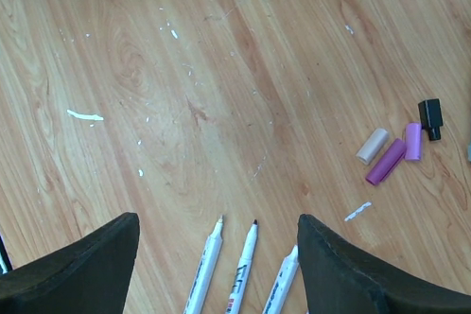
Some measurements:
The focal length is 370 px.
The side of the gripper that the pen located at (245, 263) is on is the right.
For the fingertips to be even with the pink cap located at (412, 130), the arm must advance 14.1 cm.
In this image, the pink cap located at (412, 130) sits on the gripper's right.
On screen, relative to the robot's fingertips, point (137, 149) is higher.
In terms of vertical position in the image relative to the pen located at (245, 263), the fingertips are further up.
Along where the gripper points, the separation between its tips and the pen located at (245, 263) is 5.9 cm.
